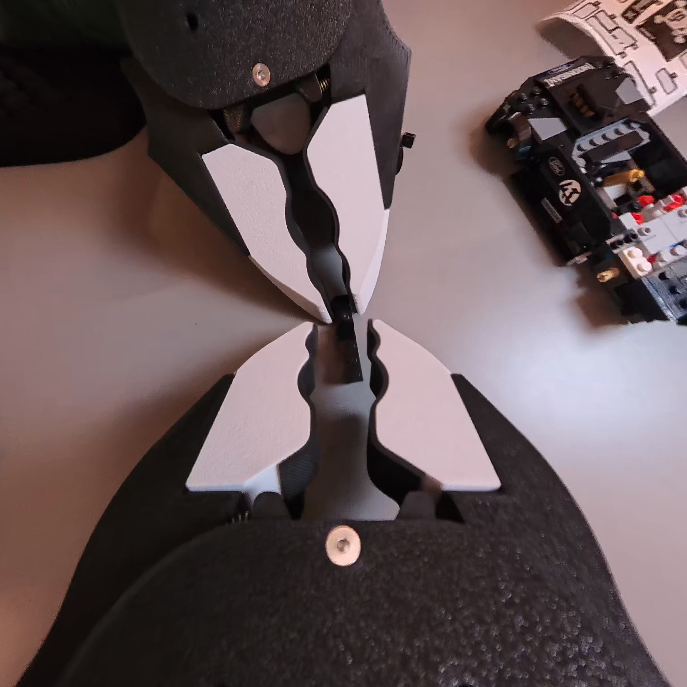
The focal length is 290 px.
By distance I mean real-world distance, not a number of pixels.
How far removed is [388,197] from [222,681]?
0.140 metres

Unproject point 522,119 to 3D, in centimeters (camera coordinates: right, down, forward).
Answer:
(10.1, -12.6, 16.3)

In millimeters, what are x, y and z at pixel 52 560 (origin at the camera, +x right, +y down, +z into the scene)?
(-148, 111, 147)

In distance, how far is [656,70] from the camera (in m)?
0.184

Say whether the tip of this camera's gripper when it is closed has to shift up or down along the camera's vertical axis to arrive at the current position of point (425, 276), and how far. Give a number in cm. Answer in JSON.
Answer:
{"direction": "up", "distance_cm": 3.2}

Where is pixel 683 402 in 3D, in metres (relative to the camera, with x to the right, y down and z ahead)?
(0.183, 0.032, 0.155)

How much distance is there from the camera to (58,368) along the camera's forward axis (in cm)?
16.7

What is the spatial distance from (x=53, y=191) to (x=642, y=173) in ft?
1.152

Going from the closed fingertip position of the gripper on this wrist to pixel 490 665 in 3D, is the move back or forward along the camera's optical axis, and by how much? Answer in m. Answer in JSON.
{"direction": "back", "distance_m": 0.106}

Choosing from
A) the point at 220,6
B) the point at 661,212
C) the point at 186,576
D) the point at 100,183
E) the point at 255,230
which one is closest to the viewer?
the point at 186,576

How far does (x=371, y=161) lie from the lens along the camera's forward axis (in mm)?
115

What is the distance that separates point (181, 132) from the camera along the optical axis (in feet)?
0.352

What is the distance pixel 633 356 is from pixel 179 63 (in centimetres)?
24.6

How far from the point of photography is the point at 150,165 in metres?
0.192

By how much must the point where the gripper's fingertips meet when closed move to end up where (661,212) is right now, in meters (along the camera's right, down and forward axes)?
(0.168, -0.061, 0.008)

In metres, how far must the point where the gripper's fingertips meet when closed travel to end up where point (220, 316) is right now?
0.078

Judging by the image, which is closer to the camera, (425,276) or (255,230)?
(255,230)

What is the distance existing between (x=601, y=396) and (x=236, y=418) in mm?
187

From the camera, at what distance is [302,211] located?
0.601 feet

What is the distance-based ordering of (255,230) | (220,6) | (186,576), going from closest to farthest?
1. (186,576)
2. (220,6)
3. (255,230)

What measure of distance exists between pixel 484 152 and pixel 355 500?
22.6 centimetres

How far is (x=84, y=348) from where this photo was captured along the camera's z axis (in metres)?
0.169

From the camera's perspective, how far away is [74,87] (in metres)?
0.182

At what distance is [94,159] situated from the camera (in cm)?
19.4

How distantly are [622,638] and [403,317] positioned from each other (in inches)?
5.46

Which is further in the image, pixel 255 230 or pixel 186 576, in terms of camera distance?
pixel 255 230

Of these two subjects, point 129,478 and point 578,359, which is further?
point 578,359
